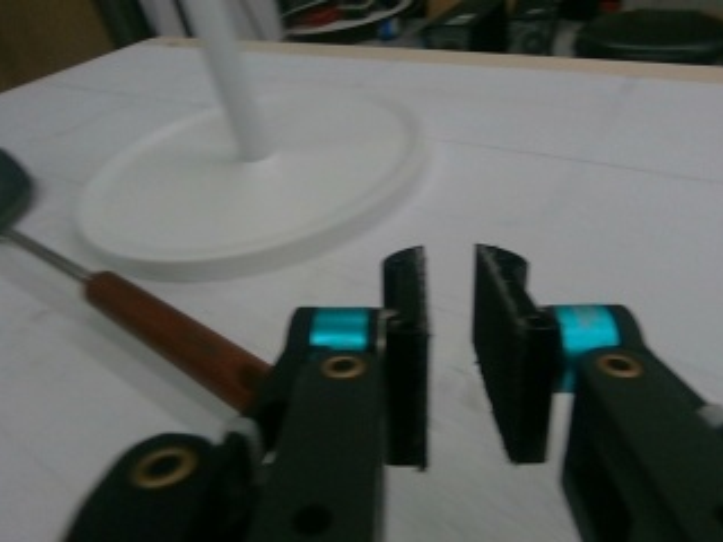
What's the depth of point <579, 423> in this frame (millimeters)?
66
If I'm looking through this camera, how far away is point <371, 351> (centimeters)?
7.6
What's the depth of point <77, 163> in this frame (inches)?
14.6
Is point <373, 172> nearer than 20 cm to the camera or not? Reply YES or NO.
NO
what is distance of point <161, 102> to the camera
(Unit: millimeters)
451
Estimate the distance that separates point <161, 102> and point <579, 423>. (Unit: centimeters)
47.0
